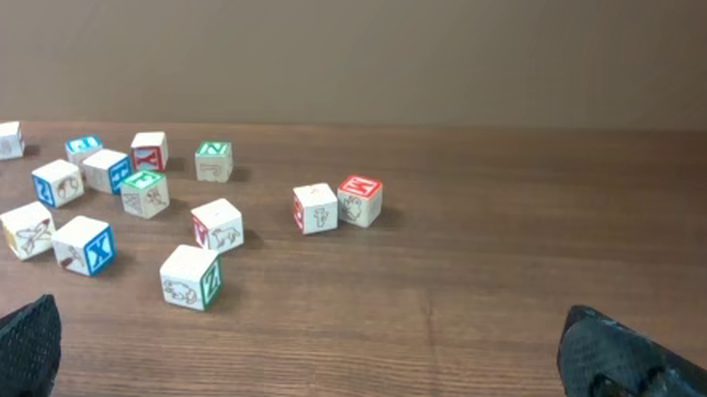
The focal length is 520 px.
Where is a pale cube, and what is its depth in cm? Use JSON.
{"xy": [29, 226], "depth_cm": 39.3}
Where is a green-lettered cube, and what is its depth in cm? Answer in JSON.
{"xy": [143, 188], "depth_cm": 44.2}
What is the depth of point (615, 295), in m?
0.37
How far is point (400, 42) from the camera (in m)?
0.59
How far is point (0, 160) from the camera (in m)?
0.55
